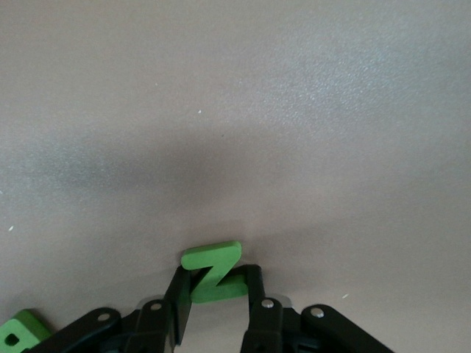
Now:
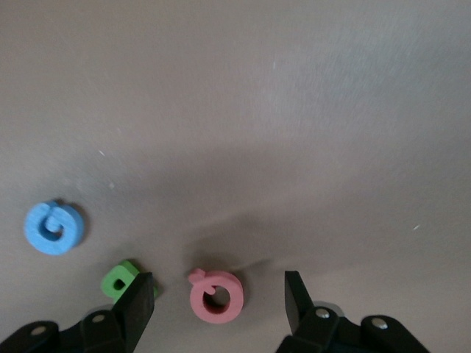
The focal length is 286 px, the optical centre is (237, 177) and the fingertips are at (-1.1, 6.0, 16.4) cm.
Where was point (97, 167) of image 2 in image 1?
out of view
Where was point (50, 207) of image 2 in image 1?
out of view
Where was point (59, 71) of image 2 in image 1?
out of view
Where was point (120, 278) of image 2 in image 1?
[13, 332]
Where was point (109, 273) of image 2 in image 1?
[1, 328]
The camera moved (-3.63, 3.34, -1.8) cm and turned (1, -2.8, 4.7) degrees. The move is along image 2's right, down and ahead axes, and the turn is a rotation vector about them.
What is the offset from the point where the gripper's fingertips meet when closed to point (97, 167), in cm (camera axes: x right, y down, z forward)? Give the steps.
Same point in image 1: out of view, so can't triangulate
Depth by eye ≈ 17.2 cm
Right of the camera = (x − centre x) × depth ÷ focal length = (97 − 237) × 17.2 ÷ 286 = -8.4 cm
Down from the camera = (y − centre y) × depth ÷ focal length = (167 − 177) × 17.2 ÷ 286 = -0.6 cm
Offset = (right, down, depth) − fingertips = (-8.4, -0.6, 17.2) − (-1.1, 6.0, 16.4) = (-7.3, -6.6, 0.8) cm
Would the fingertips close on that exact spot? no
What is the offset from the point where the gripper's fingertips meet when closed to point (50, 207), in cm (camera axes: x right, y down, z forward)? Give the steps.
Same point in image 1: out of view, so can't triangulate
Depth by eye ≈ 16.9 cm
Right of the camera ≈ -11.2 cm
Down from the camera ≈ 1.8 cm
Offset = (right, down, depth) − fingertips = (-11.2, 1.8, 16.9) − (-1.1, 6.0, 16.4) = (-10.1, -4.2, 0.5) cm
Would the fingertips close on that exact spot? no
